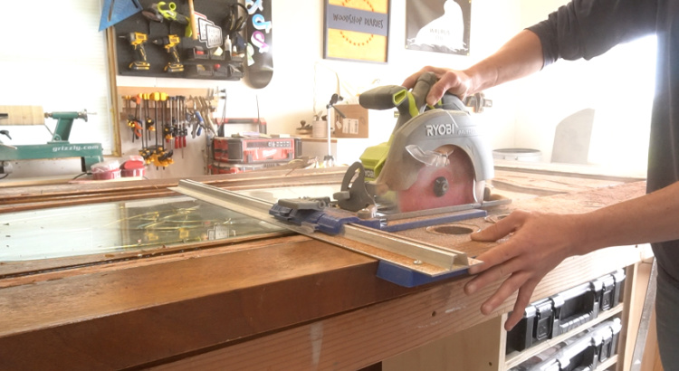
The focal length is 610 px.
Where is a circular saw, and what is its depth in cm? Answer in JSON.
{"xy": [426, 150], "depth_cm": 105.3}
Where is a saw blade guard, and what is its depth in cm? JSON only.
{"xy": [432, 140], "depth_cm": 106.5}
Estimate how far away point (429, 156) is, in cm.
104.0
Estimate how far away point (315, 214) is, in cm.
98.4
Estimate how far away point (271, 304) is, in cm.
73.8
